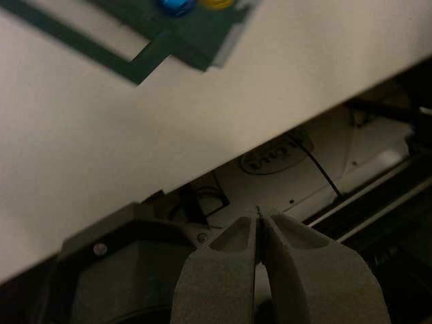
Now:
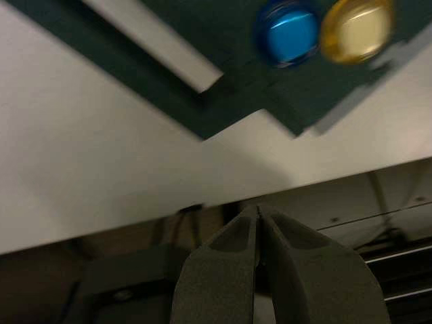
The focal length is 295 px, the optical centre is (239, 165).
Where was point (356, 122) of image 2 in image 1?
[264, 85]
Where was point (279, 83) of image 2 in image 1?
[179, 28]
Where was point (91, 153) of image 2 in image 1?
[52, 156]
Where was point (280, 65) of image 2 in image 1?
[175, 14]
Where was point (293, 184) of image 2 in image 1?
[234, 151]
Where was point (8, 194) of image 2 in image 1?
out of view
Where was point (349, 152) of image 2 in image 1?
[268, 112]
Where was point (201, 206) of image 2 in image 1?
[163, 192]
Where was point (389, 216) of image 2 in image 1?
[334, 185]
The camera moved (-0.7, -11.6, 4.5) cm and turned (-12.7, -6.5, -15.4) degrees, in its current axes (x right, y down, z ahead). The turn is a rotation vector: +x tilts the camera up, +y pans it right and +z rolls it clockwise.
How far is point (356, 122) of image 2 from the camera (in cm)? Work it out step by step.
In image 1: (264, 85)
Lens distortion: small
With the camera's turn undone = (264, 85) rotated by (12.7, 6.5, 15.4) degrees = (334, 23)
Disparity in y = 23 - 122 = -99 px
Pixels from centre = 23 - 165 = -142 px
Depth = (focal length · move down - pixels from centre · move ahead) / disparity = (295 · (-11.6) - (-142) · 4.5) / (-99) = (-3422 - (-639)) / (-99) = -2783 / (-99) = 28.1 cm
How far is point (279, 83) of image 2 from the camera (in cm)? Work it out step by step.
In image 1: (179, 28)
Lens distortion: small
With the camera's turn undone = (179, 28) rotated by (12.7, 6.5, 15.4) degrees = (260, -68)
Disparity in y = -68 - 83 = -151 px
Pixels from centre = -68 - 165 = -233 px
Depth = (focal length · move down - pixels from centre · move ahead) / disparity = (295 · (-11.6) - (-233) · 4.5) / (-151) = (-3422 - (-1048.5)) / (-151) = -2373.5 / (-151) = 15.7 cm
